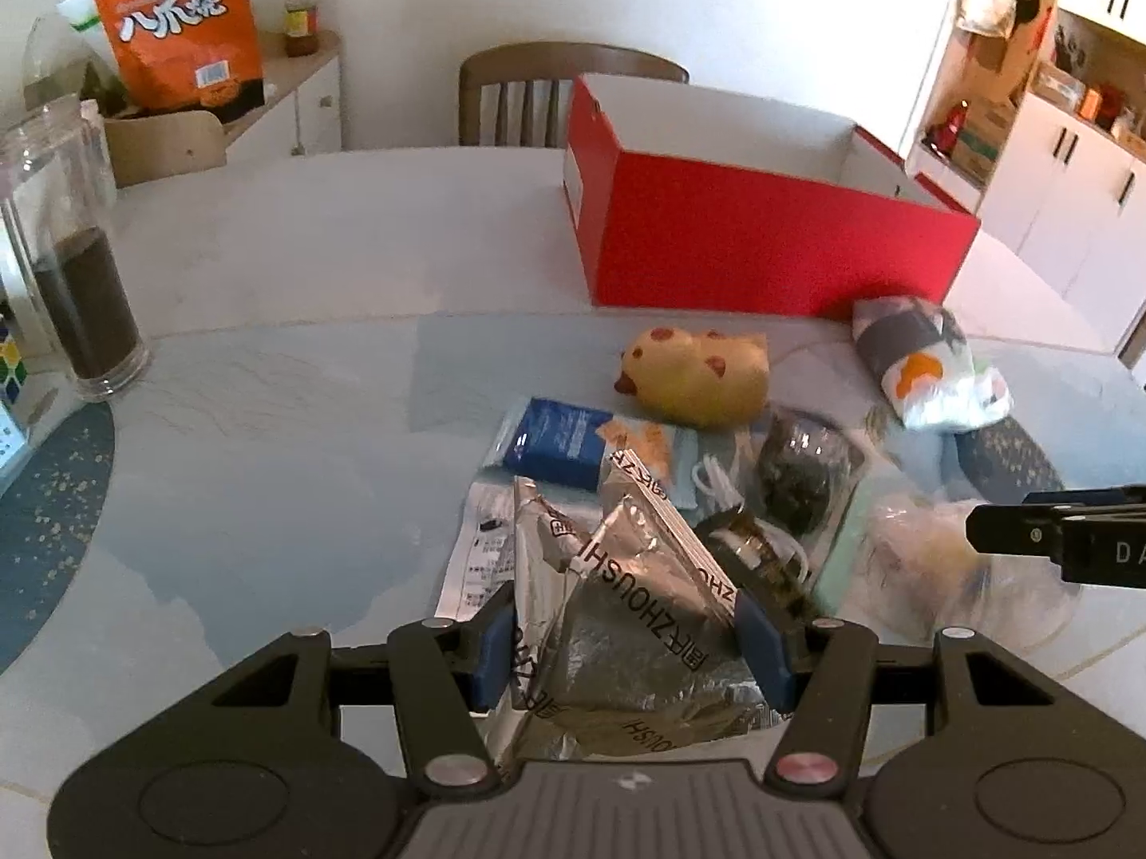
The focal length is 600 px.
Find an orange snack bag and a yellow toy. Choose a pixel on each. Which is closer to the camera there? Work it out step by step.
Orange snack bag: pixel (192, 54), depth ≈ 40.5 cm
Yellow toy: pixel (689, 378), depth ≈ 28.2 cm
Depths: 28.2 < 40.5
Closer: yellow toy
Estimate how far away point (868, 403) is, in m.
0.36
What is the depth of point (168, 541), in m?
0.21
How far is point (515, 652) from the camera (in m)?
0.12
